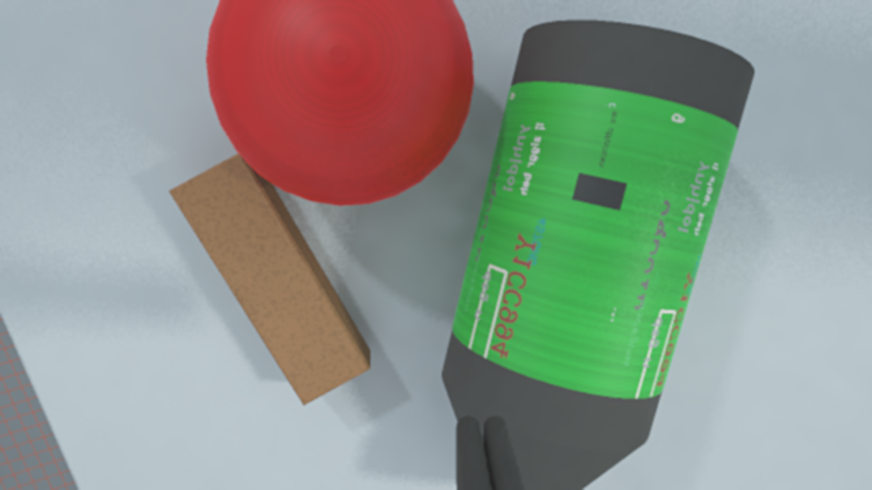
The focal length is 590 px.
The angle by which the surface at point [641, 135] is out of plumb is 80 deg.
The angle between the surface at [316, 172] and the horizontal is 50 deg.
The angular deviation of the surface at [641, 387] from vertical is 65 deg.
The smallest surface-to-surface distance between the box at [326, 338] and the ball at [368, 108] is 0.5 cm.
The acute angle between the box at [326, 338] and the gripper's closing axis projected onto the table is 62 deg.
